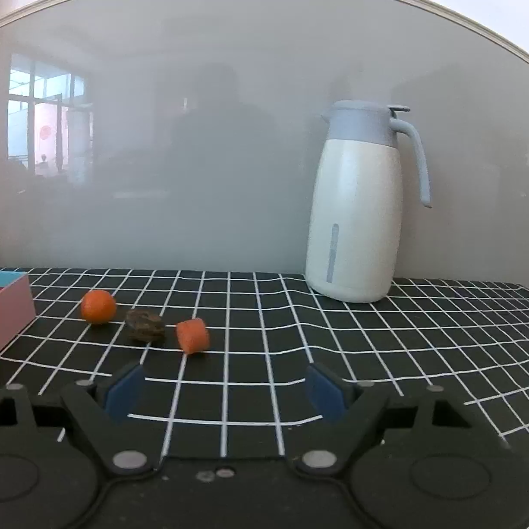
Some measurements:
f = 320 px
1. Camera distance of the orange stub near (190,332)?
28.8 cm
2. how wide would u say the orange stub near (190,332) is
3.1 cm
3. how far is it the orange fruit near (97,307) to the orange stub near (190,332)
11.4 cm
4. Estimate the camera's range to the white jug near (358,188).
35.3 cm
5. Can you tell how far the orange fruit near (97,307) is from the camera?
32.5 cm
